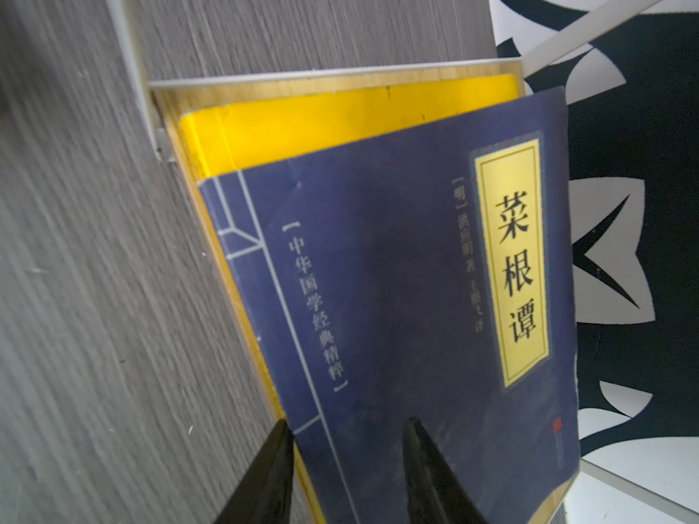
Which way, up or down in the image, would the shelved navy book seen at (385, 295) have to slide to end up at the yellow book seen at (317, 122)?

Up

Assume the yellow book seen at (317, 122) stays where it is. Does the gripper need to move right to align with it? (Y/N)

N

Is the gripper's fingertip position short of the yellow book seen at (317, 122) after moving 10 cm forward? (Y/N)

N

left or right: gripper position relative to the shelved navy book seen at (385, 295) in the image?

Left

